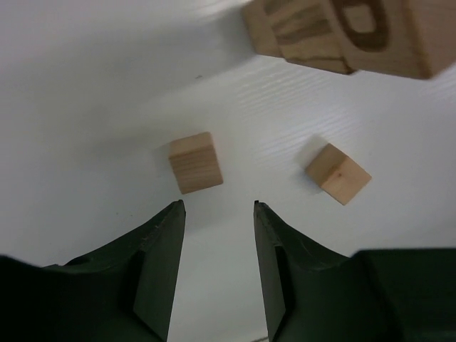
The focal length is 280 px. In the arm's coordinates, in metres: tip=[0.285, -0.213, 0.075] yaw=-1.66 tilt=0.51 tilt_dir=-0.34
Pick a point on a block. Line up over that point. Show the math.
Block: at (333, 170)
Where the gripper would land: (211, 176)
Error right in the picture ≈ 0.087 m
Error up in the picture ≈ -0.001 m
Picture right, in the arm's axes = (cos(yaw), sin(yaw)) = (cos(-1.66), sin(-1.66)) = (-0.089, -0.996)
Picture up, in the arm's axes = (-sin(yaw), cos(yaw)) = (0.996, -0.089)
Move = error right × picture right + error up × picture up = 0.087 × (-0.089, -0.996) + (-0.001) × (0.996, -0.089) = (-0.009, -0.087) m
Target = tip + move = (0.285, -0.213) + (-0.009, -0.087) = (0.276, -0.300) m
Distance to move = √((-0.009)² + (-0.087)²) = 0.087 m
Already lined up (within 0.02 m)? 0.087 ≥ 0.02, so no
